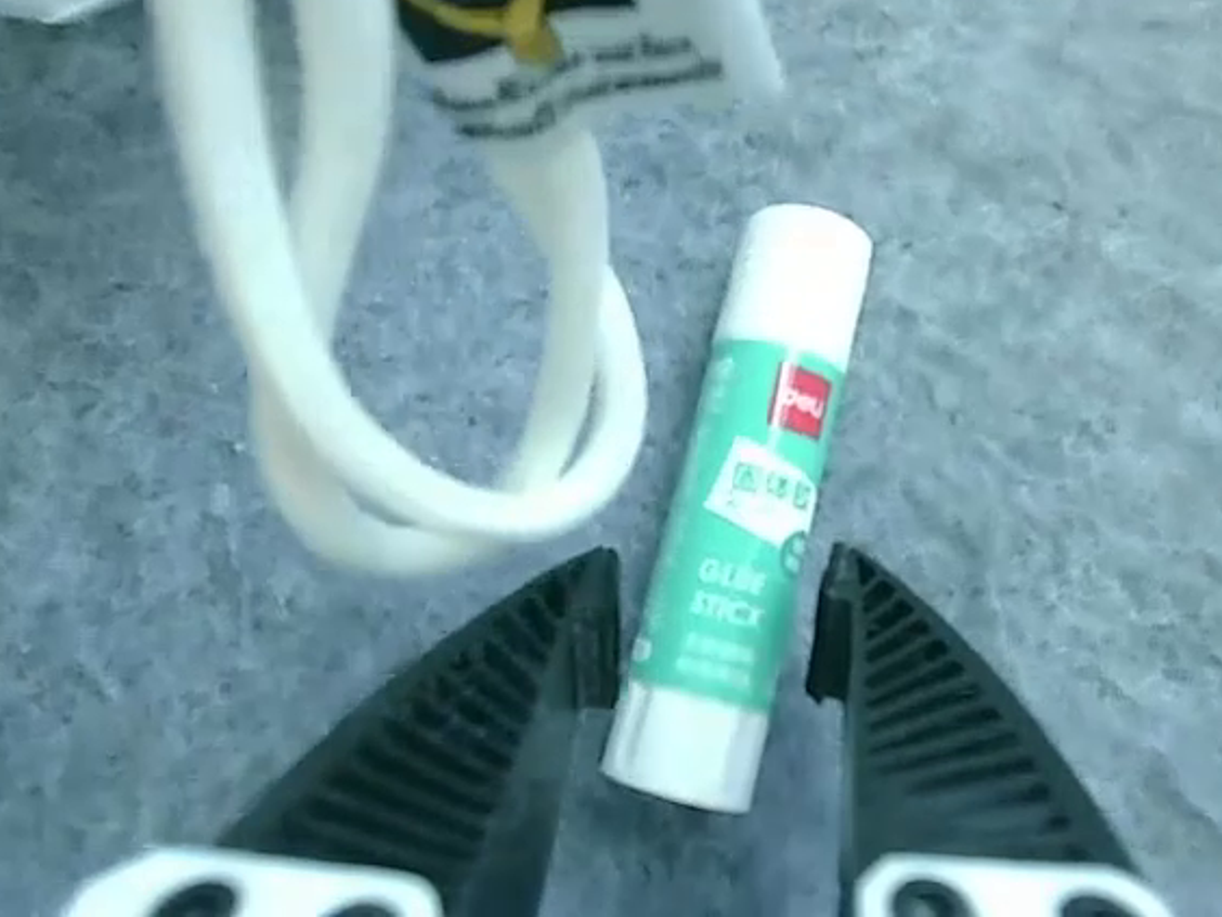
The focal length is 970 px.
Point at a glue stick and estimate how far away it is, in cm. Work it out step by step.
Position in the image: (690, 731)
Endpoints: (672, 801), (815, 209)
Size in the image = √((815 − 672)² + (801 − 209)²) = 609 px
True size ≈ 8.3 cm
Distance = focal length × true size / size in the image = 970 × 8.3 / 609 = 13.2 cm
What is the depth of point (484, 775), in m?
0.09
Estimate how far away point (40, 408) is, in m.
0.17
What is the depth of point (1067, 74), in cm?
16.1
